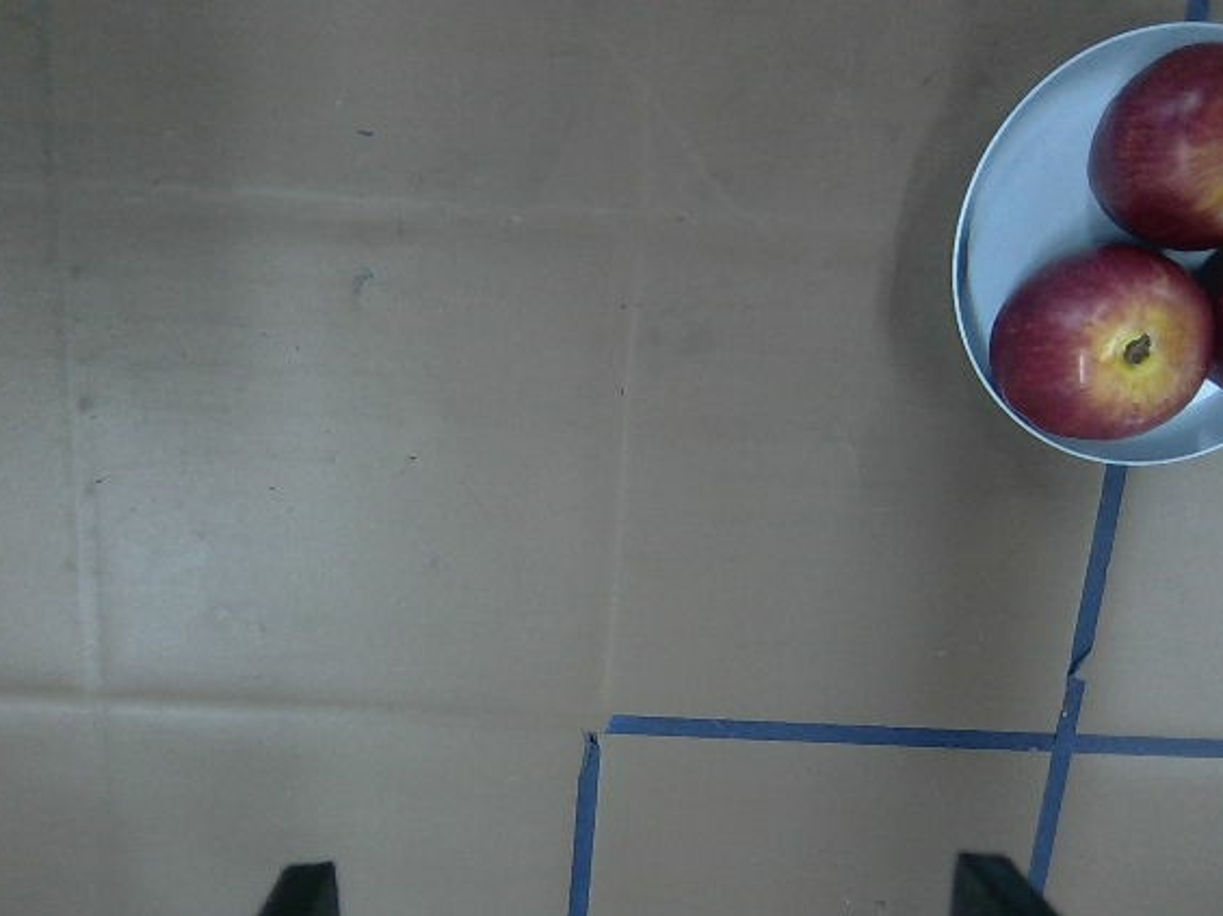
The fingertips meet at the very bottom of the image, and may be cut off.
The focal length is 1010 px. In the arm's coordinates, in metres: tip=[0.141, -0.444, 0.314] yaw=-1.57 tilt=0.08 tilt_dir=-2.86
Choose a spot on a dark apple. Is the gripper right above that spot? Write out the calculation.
Dark apple: pixel (1102, 341)
Where the gripper would land: (581, 527)
Error right in the picture ≈ 0.200 m
Error up in the picture ≈ 0.081 m
Picture right, in the arm's axes = (cos(yaw), sin(yaw)) = (cos(-1.57), sin(-1.57)) = (0.001, -1.000)
Picture up, in the arm's axes = (-sin(yaw), cos(yaw)) = (1.000, 0.001)
Move = error right * picture right + error up * picture up = 0.200 * (0.001, -1.000) + 0.081 * (1.000, 0.001) = (0.081, -0.200) m
New position = tip + move = (0.141, -0.444) + (0.081, -0.200) = (0.222, -0.644) m
Length of the move = sqrt(0.081^2 + (-0.200)^2) = 0.216 m
Lined up (within 0.02 m)? 0.216 >= 0.02, so no
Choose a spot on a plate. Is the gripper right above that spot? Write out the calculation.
Plate: pixel (1029, 211)
Where the gripper would land: (581, 527)
Error right in the picture ≈ 0.196 m
Error up in the picture ≈ 0.136 m
Picture right, in the arm's axes = (cos(yaw), sin(yaw)) = (cos(-1.57), sin(-1.57)) = (0.001, -1.000)
Picture up, in the arm's axes = (-sin(yaw), cos(yaw)) = (1.000, 0.001)
Move = error right * picture right + error up * picture up = 0.196 * (0.001, -1.000) + 0.136 * (1.000, 0.001) = (0.136, -0.196) m
New position = tip + move = (0.141, -0.444) + (0.136, -0.196) = (0.277, -0.640) m
Length of the move = sqrt(0.136^2 + (-0.196)^2) = 0.239 m
Lined up (within 0.02 m)? 0.239 >= 0.02, so no
